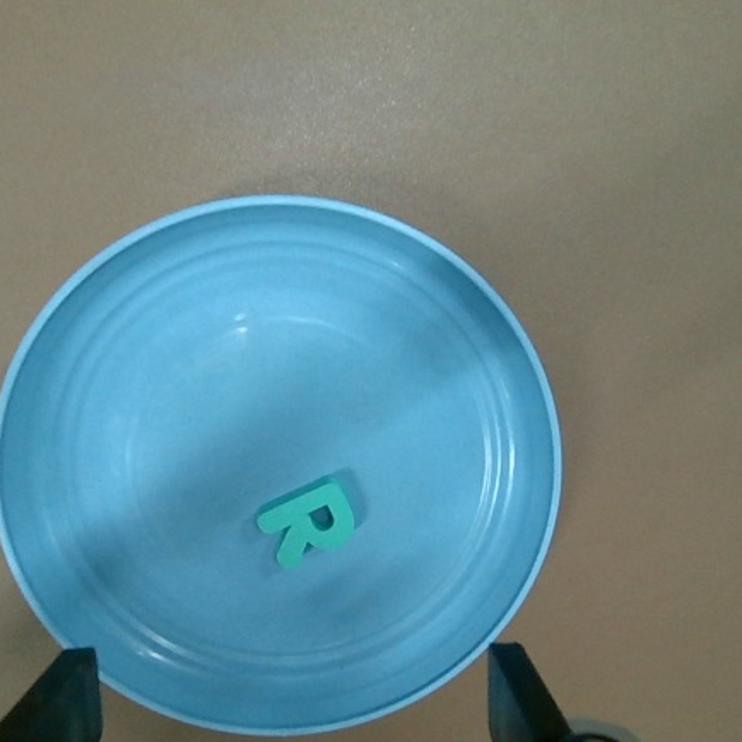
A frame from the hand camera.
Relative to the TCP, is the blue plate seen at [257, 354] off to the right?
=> No
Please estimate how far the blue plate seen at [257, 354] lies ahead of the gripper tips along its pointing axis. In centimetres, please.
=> 8.5 cm
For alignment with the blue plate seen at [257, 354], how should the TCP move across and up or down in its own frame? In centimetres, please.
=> Left: 1.8 cm, then up: 7.2 cm
